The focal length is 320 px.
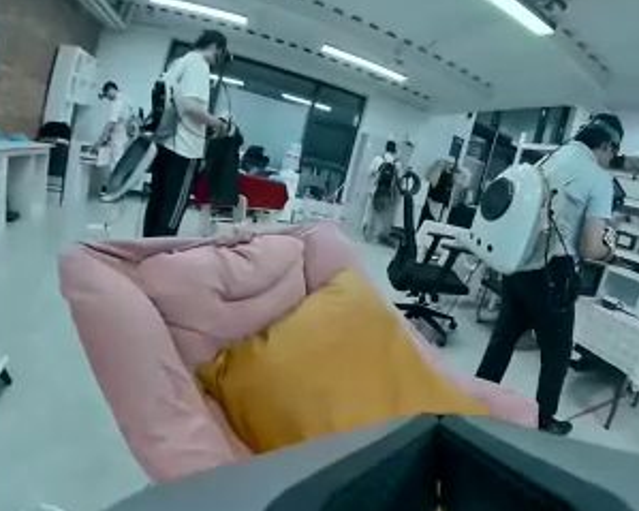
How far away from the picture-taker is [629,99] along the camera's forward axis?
210.0 centimetres

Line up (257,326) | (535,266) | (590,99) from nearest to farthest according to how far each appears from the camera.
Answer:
(257,326), (535,266), (590,99)

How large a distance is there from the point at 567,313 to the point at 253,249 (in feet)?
3.999

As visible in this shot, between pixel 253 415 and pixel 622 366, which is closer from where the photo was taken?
pixel 253 415

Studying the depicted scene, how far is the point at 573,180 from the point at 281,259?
107.3 cm

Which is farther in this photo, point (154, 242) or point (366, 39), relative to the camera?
point (366, 39)

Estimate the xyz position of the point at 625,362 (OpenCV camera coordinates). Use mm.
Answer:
(1526, 578, 1120)

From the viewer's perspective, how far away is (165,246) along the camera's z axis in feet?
1.573

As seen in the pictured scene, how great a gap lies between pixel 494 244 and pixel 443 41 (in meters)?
3.460

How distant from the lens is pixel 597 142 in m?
0.953

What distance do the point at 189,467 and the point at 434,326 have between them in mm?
2131

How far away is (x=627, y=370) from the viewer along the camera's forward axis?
1.097m

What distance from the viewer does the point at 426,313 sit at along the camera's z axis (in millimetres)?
2246

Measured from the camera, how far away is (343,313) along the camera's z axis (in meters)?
0.586

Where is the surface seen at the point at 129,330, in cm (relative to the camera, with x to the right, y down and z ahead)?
(-20.2, 7.5, 33.5)

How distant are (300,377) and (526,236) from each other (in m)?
0.913

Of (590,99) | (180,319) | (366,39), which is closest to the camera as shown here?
(180,319)

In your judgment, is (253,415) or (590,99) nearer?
(253,415)

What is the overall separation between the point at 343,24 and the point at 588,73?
9.377ft

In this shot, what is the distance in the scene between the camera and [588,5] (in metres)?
1.552

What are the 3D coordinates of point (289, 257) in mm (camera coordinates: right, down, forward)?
(-59, 4, 656)

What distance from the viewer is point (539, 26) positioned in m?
1.704

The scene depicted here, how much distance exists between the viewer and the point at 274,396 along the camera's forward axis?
0.458m
